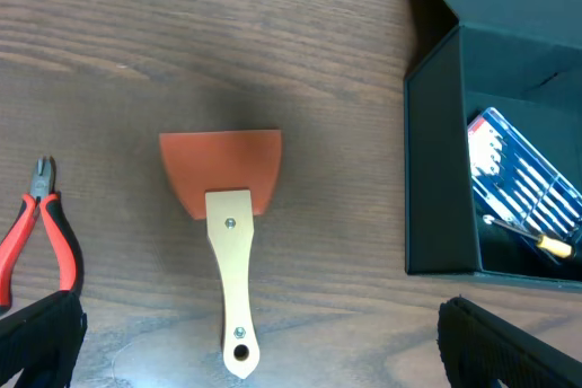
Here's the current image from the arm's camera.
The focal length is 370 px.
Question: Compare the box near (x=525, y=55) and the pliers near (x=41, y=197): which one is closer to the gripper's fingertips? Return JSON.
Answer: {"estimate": "pliers"}

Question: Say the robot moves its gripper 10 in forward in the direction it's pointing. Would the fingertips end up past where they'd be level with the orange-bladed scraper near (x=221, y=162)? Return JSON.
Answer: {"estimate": true}

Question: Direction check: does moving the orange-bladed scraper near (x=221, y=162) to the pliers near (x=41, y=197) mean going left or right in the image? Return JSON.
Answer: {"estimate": "left"}

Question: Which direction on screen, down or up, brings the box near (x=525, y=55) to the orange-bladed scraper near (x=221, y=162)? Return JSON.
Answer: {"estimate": "down"}

